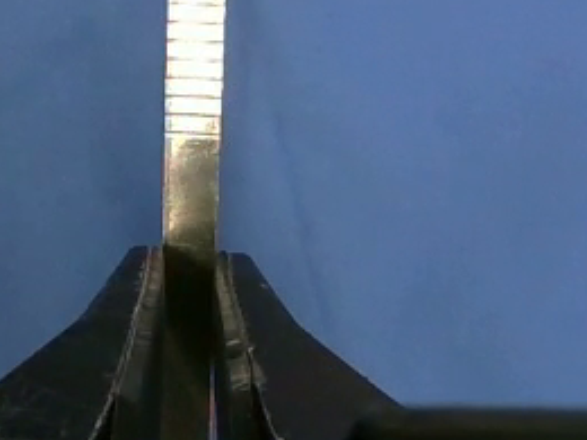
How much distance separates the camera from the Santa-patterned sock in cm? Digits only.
No Santa-patterned sock visible.
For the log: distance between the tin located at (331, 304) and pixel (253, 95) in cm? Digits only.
Tin not found.
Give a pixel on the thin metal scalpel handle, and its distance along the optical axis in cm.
(197, 14), 15.9 cm
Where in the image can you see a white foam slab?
Not in frame.
